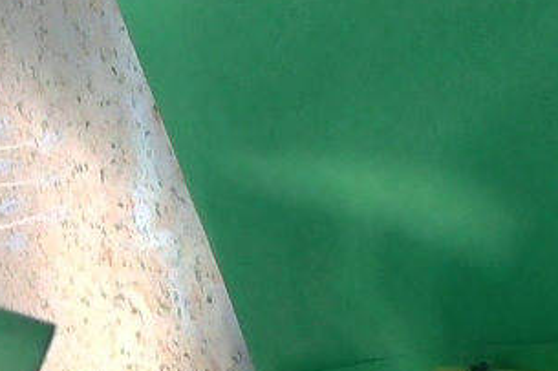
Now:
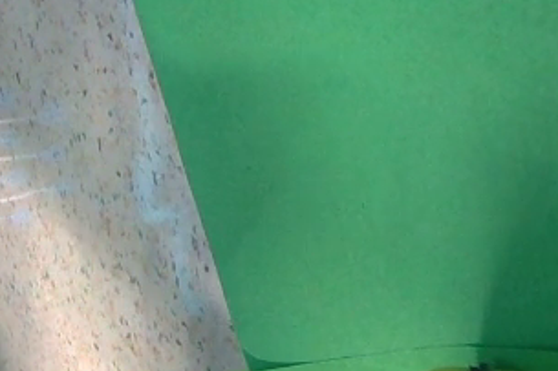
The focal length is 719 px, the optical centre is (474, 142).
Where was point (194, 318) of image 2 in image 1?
[197, 349]
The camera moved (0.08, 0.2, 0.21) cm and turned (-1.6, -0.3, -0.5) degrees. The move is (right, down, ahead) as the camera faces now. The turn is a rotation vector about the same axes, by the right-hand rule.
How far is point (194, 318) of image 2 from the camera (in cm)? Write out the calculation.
In image 1: (197, 349)
Lens distortion: small
Corrected for the turn = (197, 349) rotated by (1.6, 0.3, 0.5) degrees = (202, 325)
Disparity in x = 202 - 194 = 8 px, too small to triangulate
Depth by eye ≈ 16.6 cm
